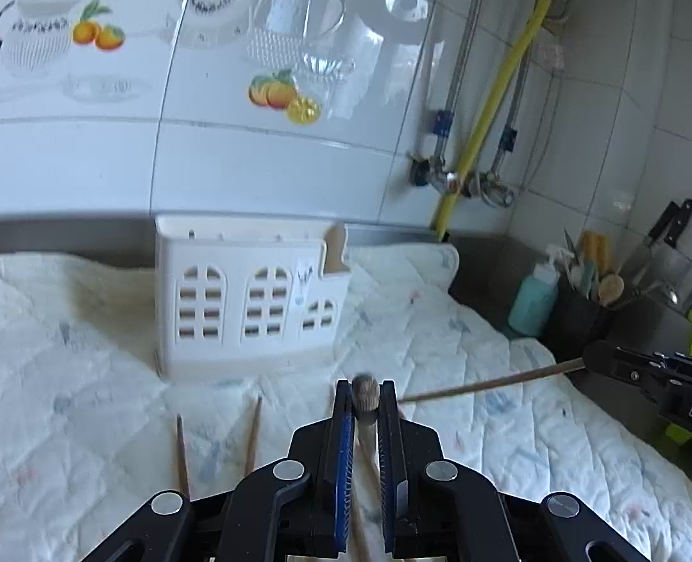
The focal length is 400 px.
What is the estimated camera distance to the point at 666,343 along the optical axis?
623 mm

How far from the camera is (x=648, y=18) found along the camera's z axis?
0.47 metres

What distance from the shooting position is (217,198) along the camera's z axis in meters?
0.46

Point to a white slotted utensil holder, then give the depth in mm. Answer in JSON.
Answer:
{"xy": [253, 302], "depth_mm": 344}

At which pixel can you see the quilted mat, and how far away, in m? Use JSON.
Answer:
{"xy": [44, 391], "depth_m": 0.268}

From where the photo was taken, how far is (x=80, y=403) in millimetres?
273

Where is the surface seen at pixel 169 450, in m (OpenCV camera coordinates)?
(-0.138, 0.129, 0.264)

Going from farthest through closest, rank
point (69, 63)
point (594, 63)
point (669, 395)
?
point (594, 63) > point (69, 63) > point (669, 395)

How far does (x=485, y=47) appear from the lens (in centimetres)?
54.1

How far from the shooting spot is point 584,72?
1.868 feet

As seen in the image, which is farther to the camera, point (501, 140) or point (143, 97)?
point (501, 140)

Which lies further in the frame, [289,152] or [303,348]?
[289,152]

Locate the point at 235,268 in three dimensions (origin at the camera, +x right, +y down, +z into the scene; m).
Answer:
(-0.092, -0.010, 0.321)

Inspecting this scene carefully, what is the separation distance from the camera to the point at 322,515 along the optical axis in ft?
0.22

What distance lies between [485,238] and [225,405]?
555 millimetres

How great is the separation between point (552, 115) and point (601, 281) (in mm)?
334

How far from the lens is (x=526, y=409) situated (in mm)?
408

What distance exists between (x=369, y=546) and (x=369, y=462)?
7.8 centimetres

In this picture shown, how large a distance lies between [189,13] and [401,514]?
47.8cm
